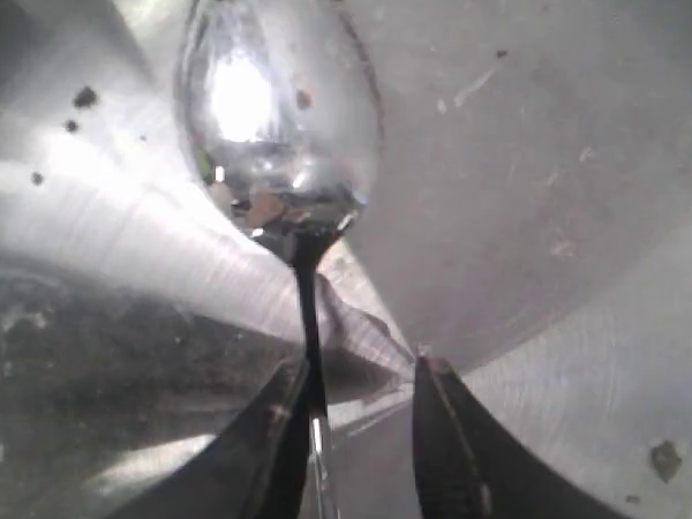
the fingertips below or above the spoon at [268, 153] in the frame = Below.
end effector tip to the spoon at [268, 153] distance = 5.5 cm.
